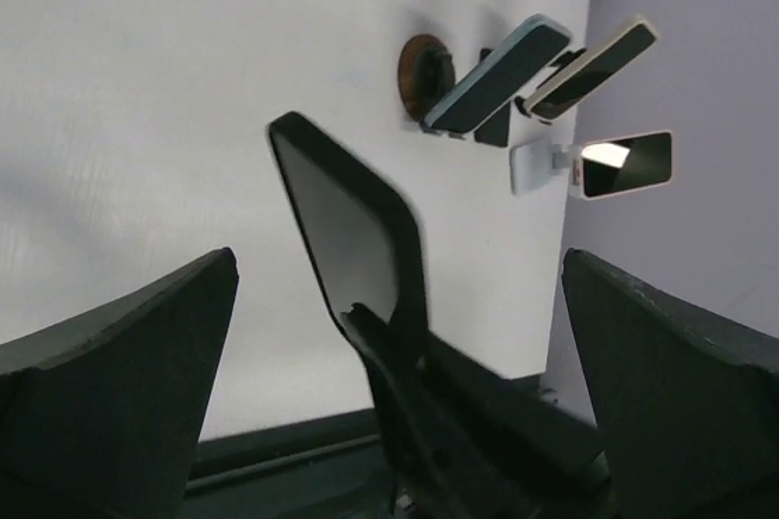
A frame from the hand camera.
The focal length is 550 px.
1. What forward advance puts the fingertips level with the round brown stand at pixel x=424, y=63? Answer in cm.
About 37.4 centimeters
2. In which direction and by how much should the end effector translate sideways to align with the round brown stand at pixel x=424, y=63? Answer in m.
Right by 0.021 meters
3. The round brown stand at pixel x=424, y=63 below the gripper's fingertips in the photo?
No
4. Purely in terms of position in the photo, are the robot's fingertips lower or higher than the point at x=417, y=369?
Higher
